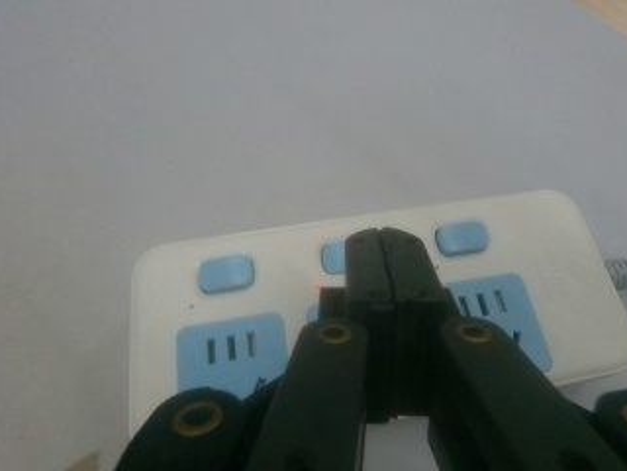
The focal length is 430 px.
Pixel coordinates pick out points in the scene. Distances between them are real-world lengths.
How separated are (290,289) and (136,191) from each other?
0.316 feet

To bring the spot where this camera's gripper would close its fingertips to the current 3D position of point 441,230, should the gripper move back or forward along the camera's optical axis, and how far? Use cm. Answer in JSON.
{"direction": "forward", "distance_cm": 4.0}

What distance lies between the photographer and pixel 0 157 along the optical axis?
0.672ft

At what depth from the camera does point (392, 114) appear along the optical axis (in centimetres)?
21.4

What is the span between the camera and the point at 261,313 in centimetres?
14.2

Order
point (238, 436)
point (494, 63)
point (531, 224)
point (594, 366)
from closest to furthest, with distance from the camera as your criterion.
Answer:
point (238, 436) → point (594, 366) → point (531, 224) → point (494, 63)

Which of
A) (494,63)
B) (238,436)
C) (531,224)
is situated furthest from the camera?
(494,63)

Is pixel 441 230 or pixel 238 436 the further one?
pixel 441 230

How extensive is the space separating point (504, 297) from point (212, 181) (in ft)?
0.436

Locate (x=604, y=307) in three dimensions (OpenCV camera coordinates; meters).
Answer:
(0.101, 0.025, 0.141)

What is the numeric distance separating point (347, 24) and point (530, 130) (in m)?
0.116

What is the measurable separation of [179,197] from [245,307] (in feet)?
0.250

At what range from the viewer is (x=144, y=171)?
0.201 m

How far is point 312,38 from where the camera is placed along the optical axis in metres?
0.236

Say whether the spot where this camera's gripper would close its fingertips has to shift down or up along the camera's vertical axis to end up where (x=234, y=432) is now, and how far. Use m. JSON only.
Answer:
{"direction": "down", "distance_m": 0.019}

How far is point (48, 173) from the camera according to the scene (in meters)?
0.201

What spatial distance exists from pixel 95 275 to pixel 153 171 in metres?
0.053

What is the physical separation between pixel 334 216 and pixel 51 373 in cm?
12.5

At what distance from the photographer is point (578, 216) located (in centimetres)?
15.6

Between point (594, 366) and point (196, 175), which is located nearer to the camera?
point (594, 366)

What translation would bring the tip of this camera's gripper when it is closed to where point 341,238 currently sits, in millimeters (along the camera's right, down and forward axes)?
(-6, -5, 42)

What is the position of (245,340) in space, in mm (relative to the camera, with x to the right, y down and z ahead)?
(-21, 34, 138)

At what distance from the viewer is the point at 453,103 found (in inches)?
8.53

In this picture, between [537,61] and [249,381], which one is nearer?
[249,381]

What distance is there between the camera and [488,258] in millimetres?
148

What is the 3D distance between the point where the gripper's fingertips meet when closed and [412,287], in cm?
3.0

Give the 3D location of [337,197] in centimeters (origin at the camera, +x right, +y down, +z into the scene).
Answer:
(1.1, -1.7, 19.4)
